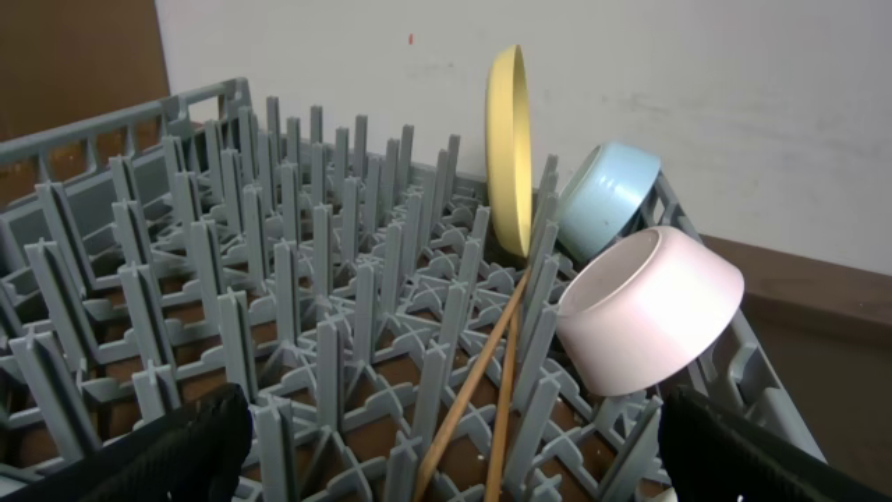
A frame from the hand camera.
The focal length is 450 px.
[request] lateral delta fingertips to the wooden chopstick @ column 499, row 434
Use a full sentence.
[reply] Centering the tool tip on the wooden chopstick @ column 499, row 434 calls for a sideways translation of 29 mm right.
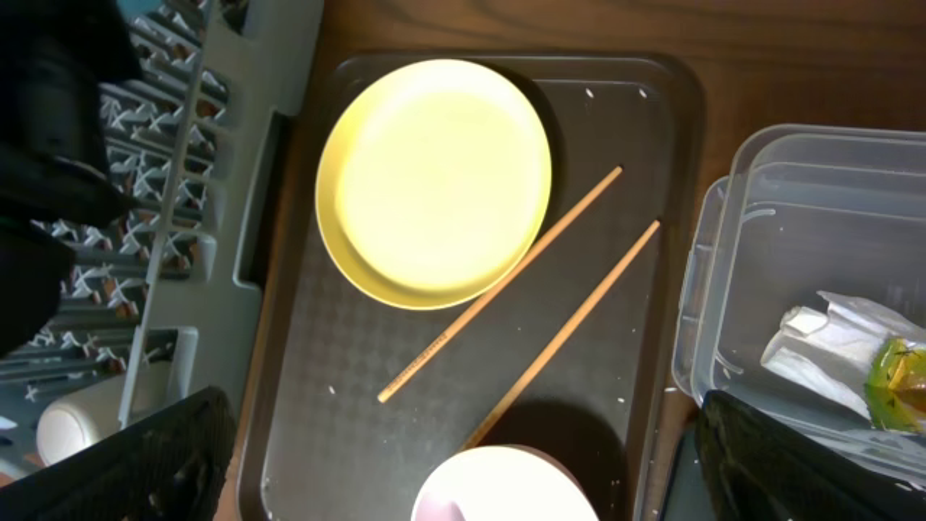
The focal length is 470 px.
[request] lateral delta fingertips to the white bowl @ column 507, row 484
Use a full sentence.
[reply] Centering the tool tip on the white bowl @ column 507, row 484 calls for a sideways translation of 31 mm right.
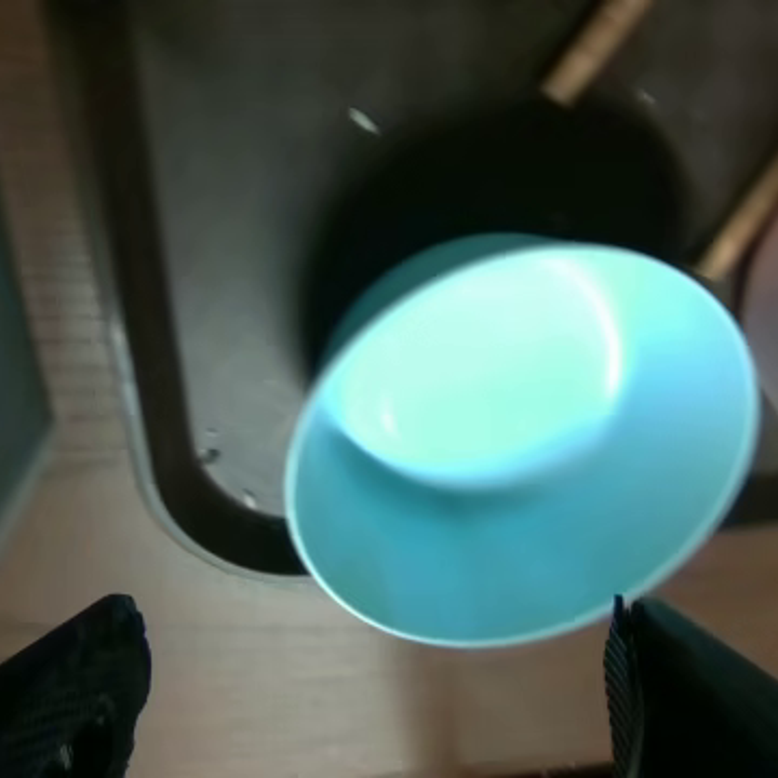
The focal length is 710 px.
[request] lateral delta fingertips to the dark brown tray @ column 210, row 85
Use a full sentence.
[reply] Centering the tool tip on the dark brown tray @ column 210, row 85 calls for a sideways translation of 37 mm left.
